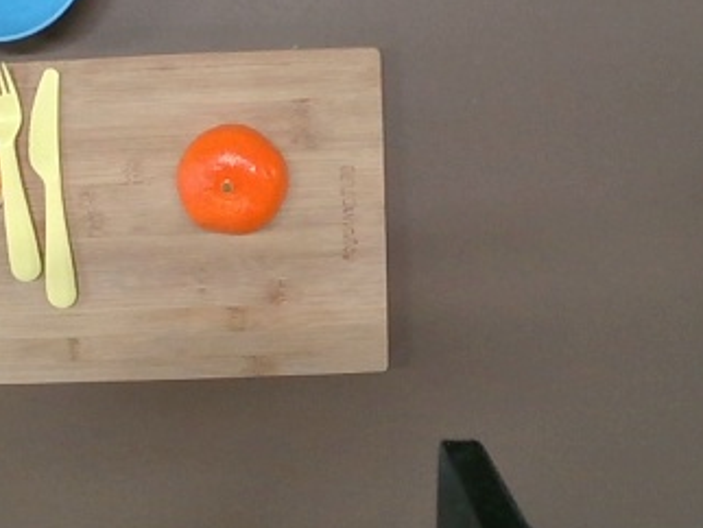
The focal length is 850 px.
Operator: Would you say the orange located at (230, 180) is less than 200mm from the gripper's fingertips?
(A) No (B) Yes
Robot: (A)
